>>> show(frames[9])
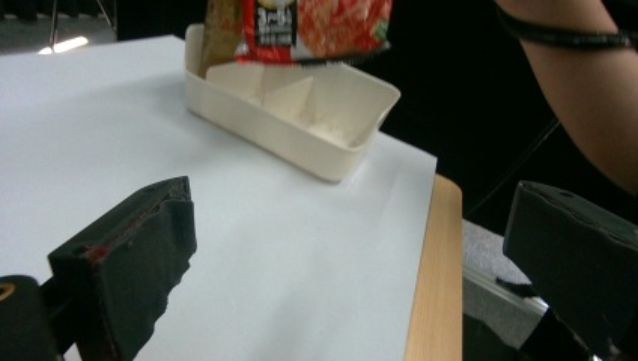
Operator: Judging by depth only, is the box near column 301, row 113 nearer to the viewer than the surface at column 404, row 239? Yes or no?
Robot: No
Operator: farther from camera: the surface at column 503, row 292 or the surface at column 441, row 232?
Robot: The surface at column 503, row 292
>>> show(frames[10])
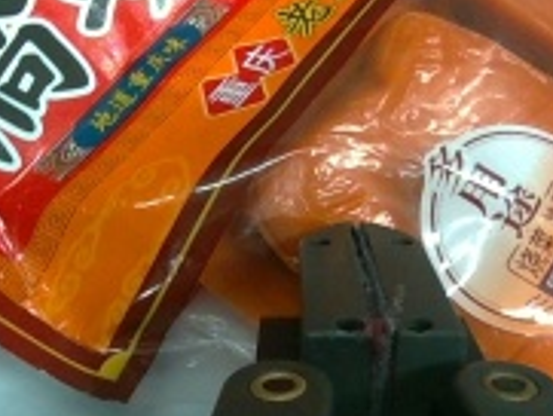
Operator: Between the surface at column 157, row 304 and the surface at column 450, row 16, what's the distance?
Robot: About 7.2 centimetres
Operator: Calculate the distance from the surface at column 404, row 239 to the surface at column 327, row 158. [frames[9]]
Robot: About 11.4 centimetres
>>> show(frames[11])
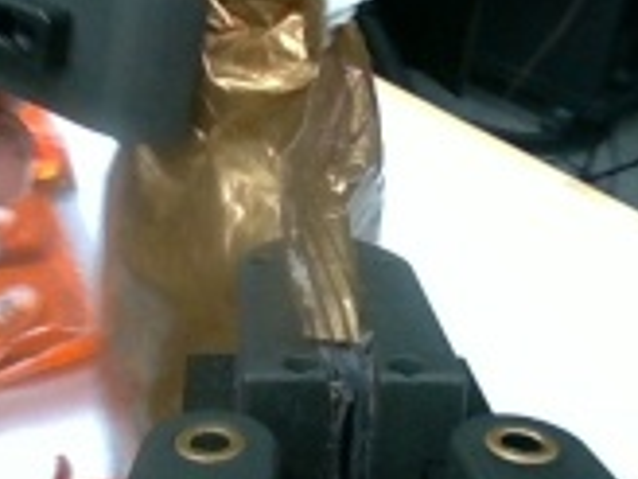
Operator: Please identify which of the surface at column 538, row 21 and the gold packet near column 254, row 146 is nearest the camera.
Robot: The gold packet near column 254, row 146
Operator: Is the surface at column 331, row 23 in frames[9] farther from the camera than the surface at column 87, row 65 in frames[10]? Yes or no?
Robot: Yes
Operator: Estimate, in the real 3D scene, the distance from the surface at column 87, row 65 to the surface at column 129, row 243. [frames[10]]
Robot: About 3.5 centimetres
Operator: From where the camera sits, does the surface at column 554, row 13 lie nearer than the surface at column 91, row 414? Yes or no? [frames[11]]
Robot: No
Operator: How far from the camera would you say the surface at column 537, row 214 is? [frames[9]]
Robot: About 7.7 centimetres
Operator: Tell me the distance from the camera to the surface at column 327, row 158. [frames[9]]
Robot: About 34.6 centimetres
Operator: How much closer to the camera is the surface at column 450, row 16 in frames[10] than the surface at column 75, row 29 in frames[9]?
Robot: 182.8 centimetres
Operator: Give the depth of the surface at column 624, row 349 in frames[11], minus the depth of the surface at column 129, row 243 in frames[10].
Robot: 33.9 centimetres
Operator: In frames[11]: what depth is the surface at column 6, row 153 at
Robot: About 19.3 centimetres
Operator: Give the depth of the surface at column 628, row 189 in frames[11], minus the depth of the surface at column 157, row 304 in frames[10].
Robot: 164.6 centimetres
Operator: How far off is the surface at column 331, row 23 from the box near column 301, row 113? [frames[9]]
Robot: About 18.8 centimetres
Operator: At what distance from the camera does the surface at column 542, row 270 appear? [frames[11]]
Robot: About 48.9 centimetres
